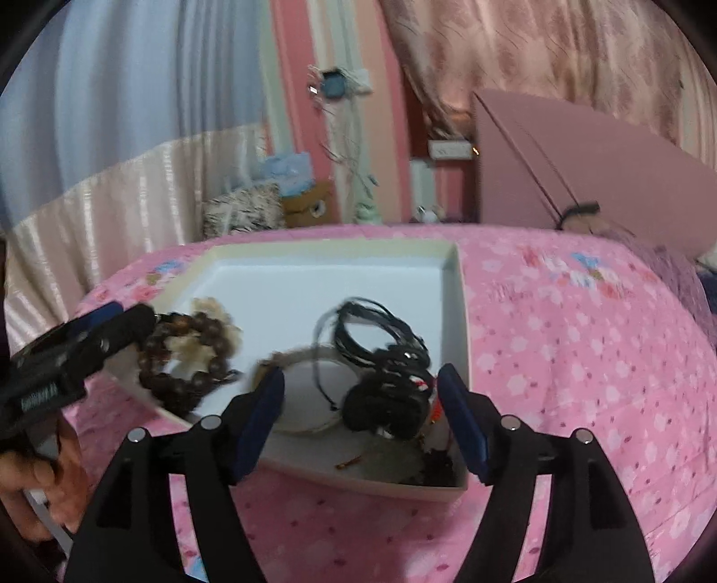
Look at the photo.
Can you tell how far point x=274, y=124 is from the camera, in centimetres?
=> 91 centimetres
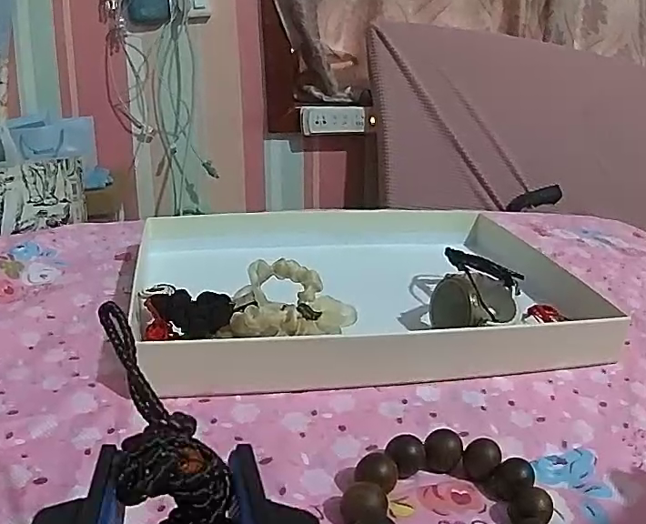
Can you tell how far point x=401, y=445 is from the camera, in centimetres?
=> 24 centimetres
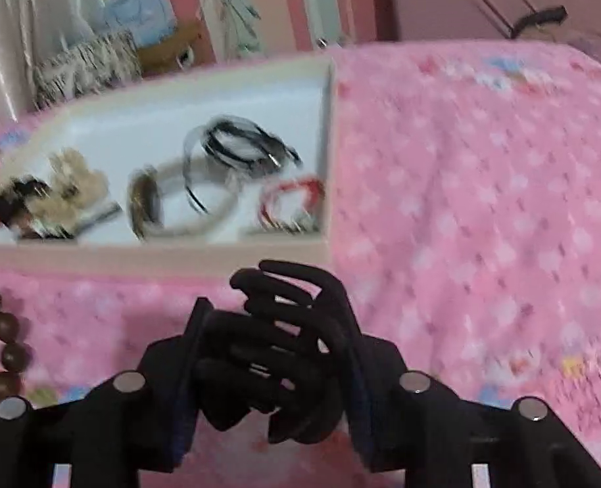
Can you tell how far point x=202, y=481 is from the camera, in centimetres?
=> 15 centimetres
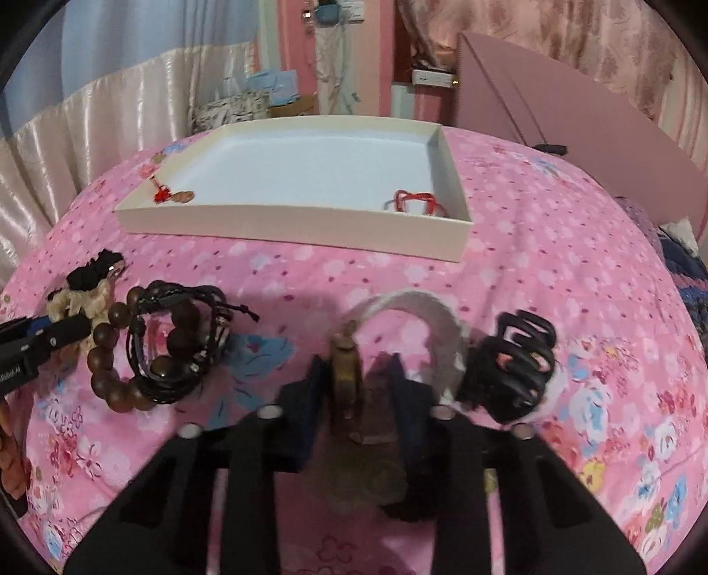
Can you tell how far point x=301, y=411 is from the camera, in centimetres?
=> 8 centimetres
